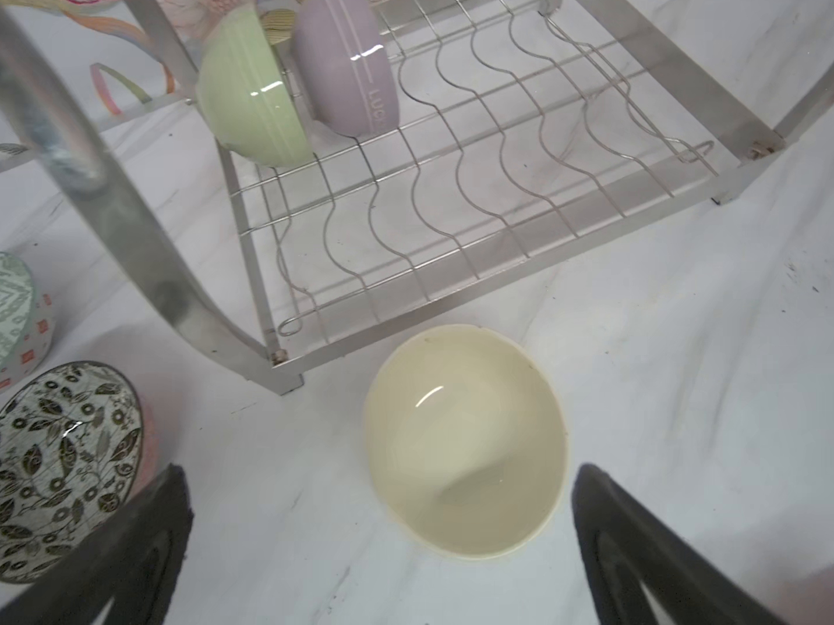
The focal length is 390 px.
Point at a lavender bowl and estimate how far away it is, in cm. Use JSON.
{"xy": [342, 63], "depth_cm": 27.6}
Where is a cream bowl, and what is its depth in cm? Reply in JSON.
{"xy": [463, 412], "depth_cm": 28.1}
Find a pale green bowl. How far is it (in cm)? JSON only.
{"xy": [245, 102], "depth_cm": 27.2}
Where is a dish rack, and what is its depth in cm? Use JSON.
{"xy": [568, 131], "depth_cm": 36.8}
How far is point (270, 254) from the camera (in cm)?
35.5
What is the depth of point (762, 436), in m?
0.252
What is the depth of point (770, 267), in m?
0.295
